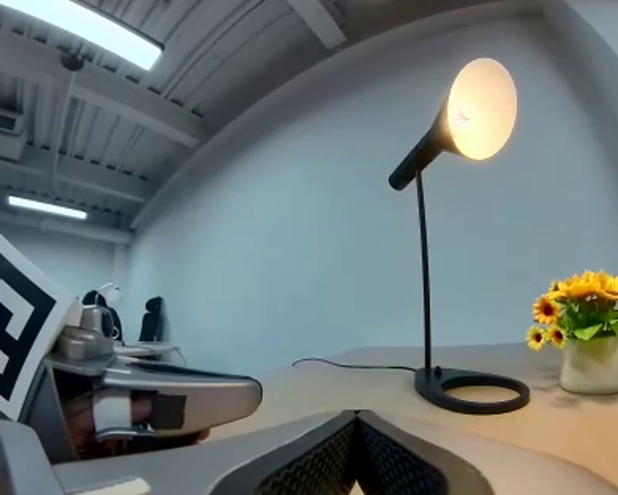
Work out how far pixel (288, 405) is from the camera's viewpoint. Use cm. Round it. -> 32 cm or so.
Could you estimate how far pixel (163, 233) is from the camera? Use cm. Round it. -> 304 cm.
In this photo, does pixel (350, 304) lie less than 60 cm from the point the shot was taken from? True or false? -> False
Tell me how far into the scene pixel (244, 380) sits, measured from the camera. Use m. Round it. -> The camera is 0.14 m from pixel (244, 380).
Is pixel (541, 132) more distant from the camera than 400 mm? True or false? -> True
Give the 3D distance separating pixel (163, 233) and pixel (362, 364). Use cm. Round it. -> Roughly 325 cm.
